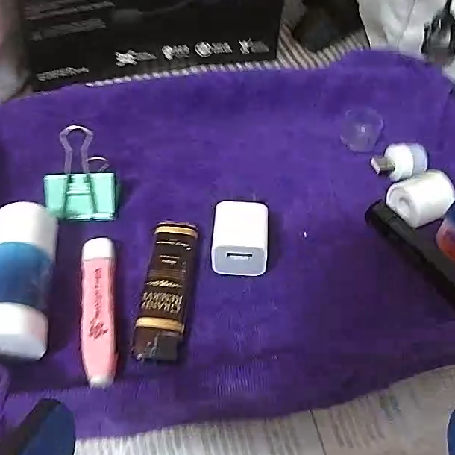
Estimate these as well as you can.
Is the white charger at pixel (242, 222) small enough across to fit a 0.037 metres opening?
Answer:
yes
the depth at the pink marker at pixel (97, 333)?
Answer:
20.2 centimetres
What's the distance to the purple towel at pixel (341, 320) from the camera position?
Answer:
23.0 centimetres
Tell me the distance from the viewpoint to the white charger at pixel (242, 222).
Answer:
22.6 centimetres
